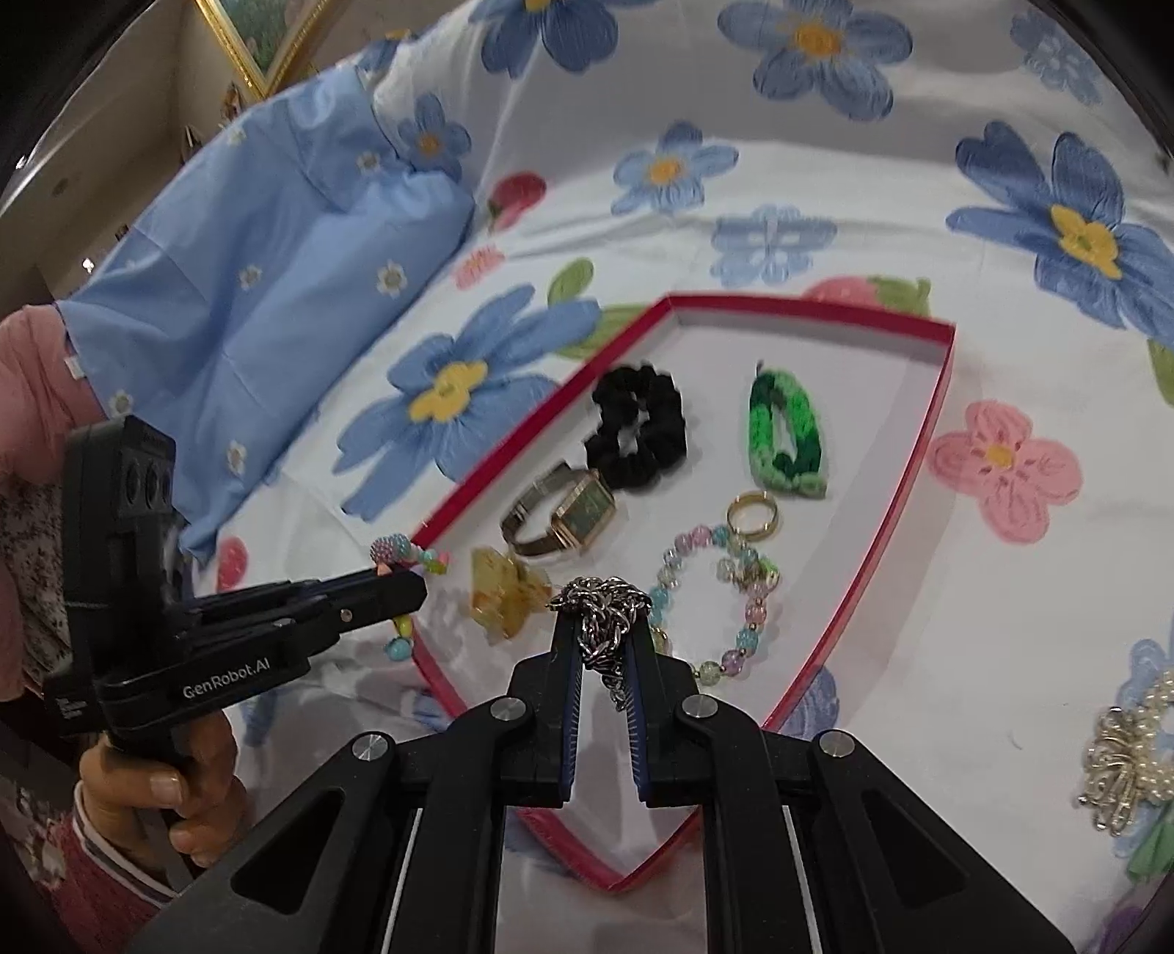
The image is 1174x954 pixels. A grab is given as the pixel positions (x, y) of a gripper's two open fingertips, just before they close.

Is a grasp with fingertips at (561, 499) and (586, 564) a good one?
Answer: Yes

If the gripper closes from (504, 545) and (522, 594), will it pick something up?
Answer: No

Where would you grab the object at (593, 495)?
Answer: [[533, 528], [610, 532]]

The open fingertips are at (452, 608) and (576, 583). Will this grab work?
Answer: Yes

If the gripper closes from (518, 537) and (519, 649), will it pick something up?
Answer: No

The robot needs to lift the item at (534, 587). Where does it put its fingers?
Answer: [[463, 592], [557, 598]]

